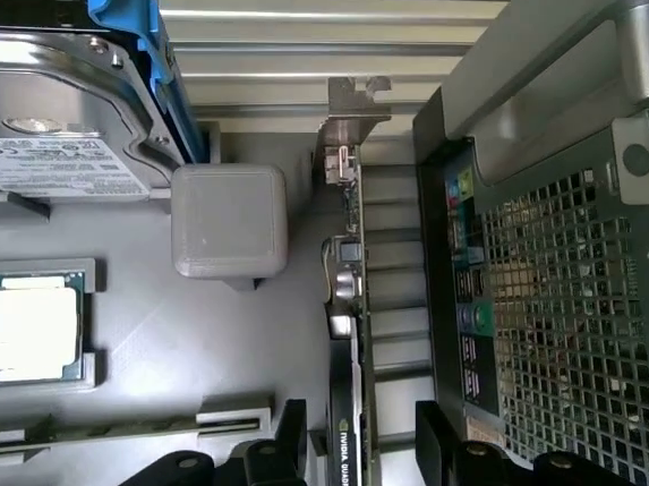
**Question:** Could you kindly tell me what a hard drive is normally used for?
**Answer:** A hard drive is normally used for storing digital data and files.

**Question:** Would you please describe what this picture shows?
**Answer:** A black gripper reaches towards a graphics card standing upright in a grey fixture, with a hard drive and a processor on the left and a metal computer case with a perforated panel on the right.

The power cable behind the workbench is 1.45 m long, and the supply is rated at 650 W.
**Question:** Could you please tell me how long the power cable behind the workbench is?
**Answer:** The power cable is 1.45 m long.

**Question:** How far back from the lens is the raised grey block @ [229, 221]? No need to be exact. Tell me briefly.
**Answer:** 0.11 m or so.

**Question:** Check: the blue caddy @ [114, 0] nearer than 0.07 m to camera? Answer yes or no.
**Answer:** no

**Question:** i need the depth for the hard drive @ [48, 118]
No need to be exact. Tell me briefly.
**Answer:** Estimated at 0.13 m.

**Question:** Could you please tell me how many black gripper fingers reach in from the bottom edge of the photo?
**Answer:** There are two black gripper fingers.

